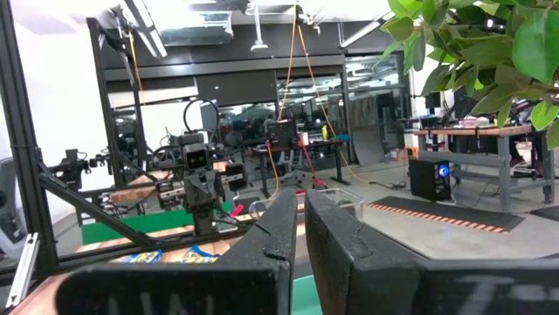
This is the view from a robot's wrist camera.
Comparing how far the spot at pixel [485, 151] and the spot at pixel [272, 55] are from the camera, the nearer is the spot at pixel [485, 151].
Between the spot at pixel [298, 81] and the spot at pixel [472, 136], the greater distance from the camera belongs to the spot at pixel [298, 81].
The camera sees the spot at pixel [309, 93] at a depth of five hundred nine centimetres.
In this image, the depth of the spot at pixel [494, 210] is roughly two hundred eighty-five centimetres.
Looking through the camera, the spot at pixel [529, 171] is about three hundred seven centimetres away.
